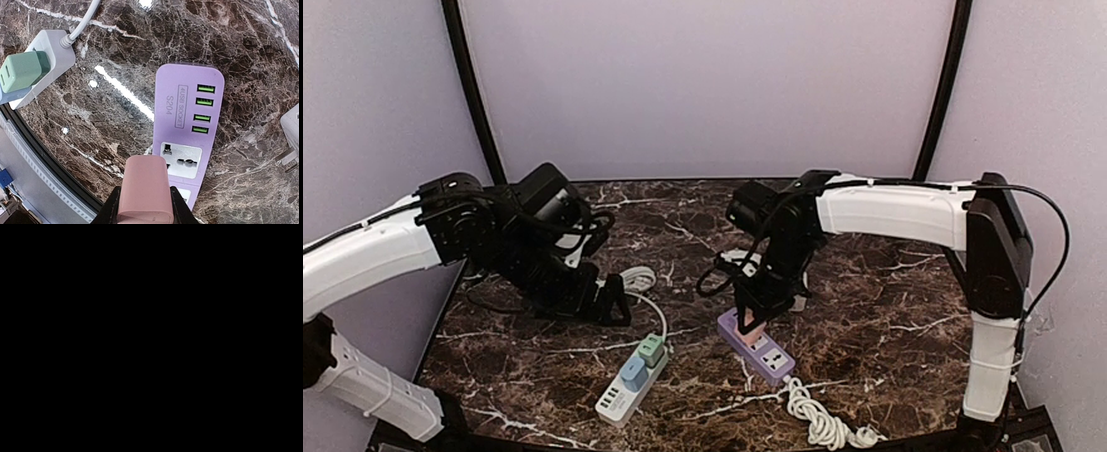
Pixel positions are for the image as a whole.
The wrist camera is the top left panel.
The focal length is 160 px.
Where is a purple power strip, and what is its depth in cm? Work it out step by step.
Position in the image: (187, 117)
Edges: (153, 132), (214, 140)
Size in the image = √((214 - 153)² + (140 - 132)²) = 62 px
True size ≈ 4.8 cm
Depth = focal length · true size / size in the image = 160 · 4.8 / 62 = 12.4 cm
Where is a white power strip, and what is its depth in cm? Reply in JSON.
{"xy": [49, 52], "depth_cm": 13.6}
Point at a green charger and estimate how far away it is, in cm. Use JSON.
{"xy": [21, 70], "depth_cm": 10.9}
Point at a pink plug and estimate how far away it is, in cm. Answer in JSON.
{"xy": [142, 189], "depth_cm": 7.2}
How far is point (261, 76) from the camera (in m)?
0.11
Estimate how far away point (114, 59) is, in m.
0.15
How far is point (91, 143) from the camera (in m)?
0.20
